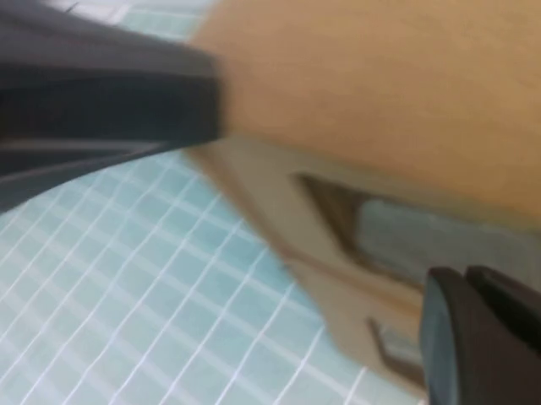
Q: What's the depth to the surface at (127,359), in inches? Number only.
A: 19.9
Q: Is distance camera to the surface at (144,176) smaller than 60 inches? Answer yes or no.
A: yes
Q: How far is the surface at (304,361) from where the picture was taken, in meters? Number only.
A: 0.431
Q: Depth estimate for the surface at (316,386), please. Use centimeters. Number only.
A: 41.6
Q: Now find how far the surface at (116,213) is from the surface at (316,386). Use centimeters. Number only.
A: 34.8
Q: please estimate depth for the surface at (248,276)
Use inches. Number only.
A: 19.8
